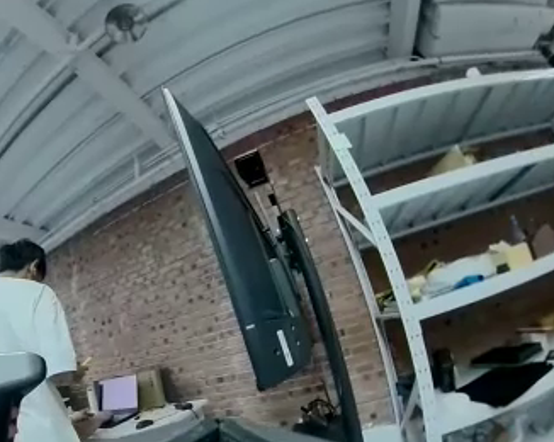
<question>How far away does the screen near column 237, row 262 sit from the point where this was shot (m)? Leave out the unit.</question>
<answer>0.410</answer>
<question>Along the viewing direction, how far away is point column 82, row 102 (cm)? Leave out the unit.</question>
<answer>153.0</answer>
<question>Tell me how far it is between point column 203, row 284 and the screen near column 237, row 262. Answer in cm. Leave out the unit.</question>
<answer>139.4</answer>
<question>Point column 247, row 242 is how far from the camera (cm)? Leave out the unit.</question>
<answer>53.9</answer>
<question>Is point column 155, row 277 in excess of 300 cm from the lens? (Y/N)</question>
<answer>N</answer>
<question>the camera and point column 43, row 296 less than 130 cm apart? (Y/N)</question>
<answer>Y</answer>
